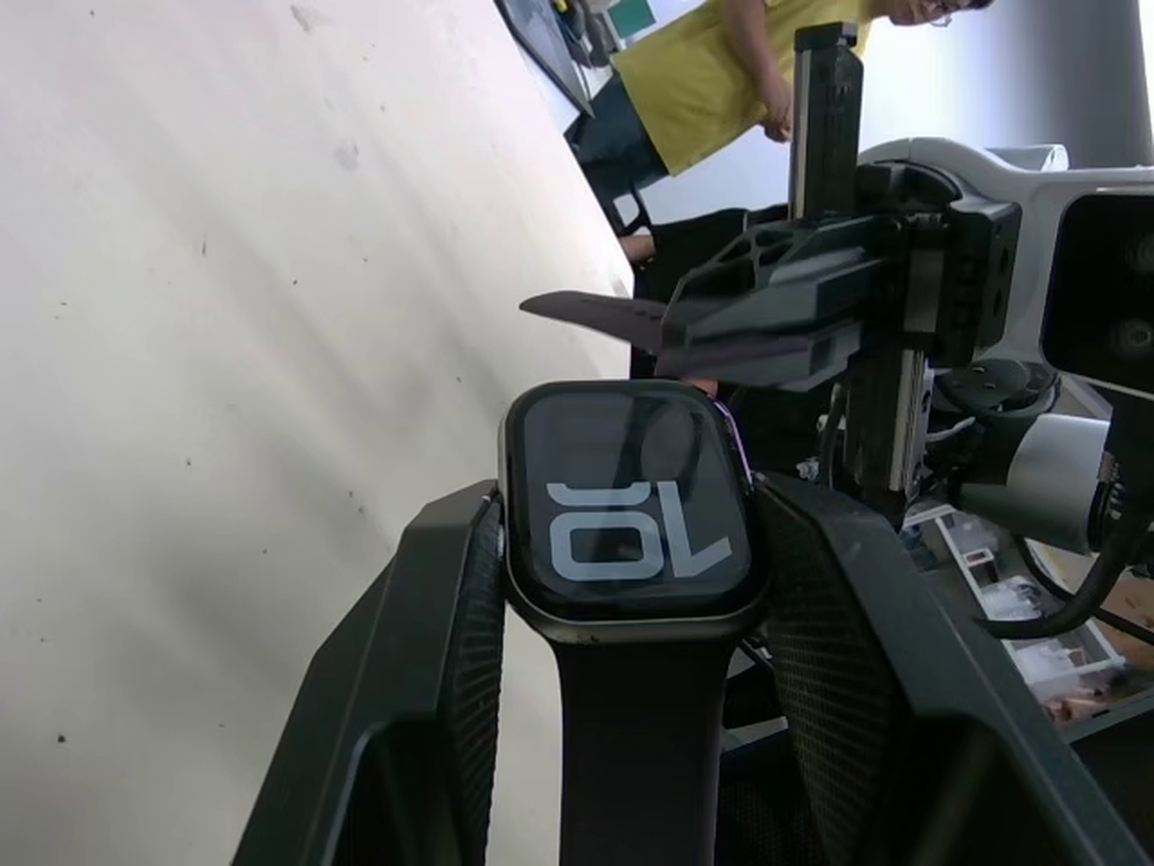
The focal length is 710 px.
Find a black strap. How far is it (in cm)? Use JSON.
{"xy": [642, 704], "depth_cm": 8.8}
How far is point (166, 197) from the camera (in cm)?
17.1
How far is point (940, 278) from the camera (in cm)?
16.4
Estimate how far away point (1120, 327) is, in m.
0.162
